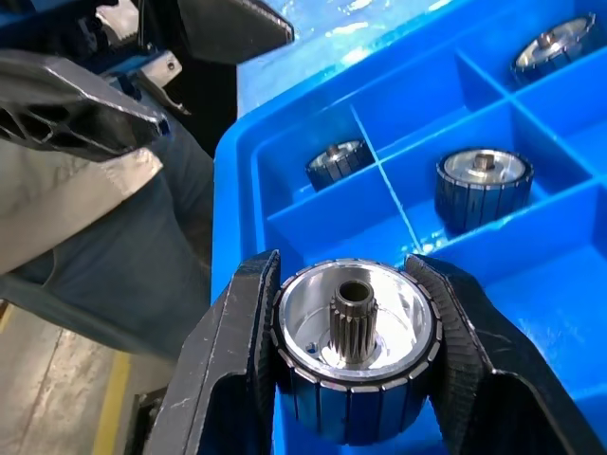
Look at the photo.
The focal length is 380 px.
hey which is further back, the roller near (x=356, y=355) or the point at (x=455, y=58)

The point at (x=455, y=58).

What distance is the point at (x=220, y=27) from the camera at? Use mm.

Roughly 129 mm.

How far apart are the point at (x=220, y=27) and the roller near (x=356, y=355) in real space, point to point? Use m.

Roughly 0.117 m.

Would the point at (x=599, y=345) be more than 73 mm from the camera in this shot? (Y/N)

Y.

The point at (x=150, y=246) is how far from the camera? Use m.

Roughly 0.469 m.

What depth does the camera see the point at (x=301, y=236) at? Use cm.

Roughly 17.1 cm.

